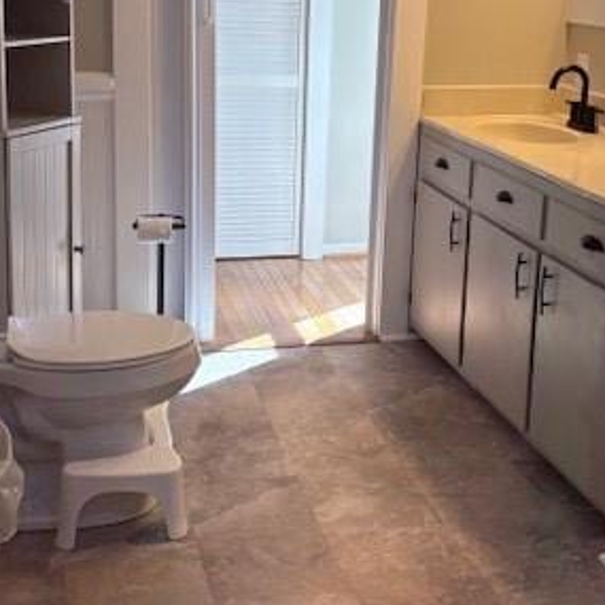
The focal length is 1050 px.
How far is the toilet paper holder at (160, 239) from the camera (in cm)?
336.9
